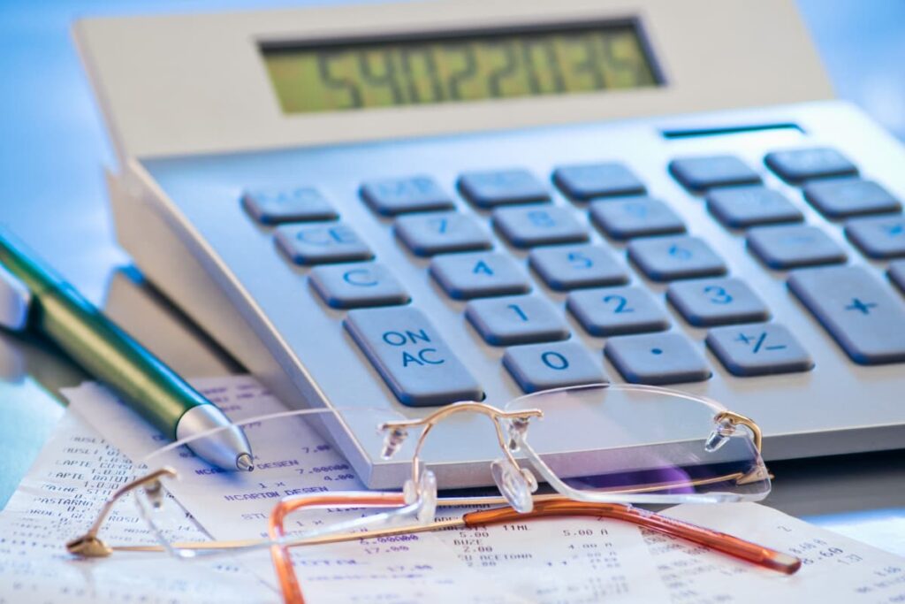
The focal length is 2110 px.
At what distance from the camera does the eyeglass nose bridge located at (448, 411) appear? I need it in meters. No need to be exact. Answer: About 0.36 meters.
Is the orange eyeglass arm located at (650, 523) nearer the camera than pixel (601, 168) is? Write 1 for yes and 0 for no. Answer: 1
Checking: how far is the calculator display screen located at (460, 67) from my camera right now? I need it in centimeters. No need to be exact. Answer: Close to 51 centimeters.
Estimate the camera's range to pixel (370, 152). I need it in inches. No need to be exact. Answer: Depth: 19 inches.
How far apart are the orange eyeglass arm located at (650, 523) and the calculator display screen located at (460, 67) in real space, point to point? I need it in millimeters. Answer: ~179 millimeters
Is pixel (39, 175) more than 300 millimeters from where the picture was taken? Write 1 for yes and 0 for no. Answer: 1
